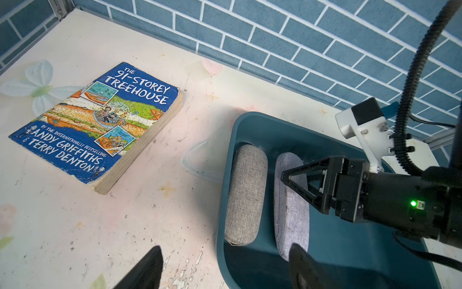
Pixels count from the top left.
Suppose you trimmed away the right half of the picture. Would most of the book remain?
Yes.
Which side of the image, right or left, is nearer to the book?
Left.
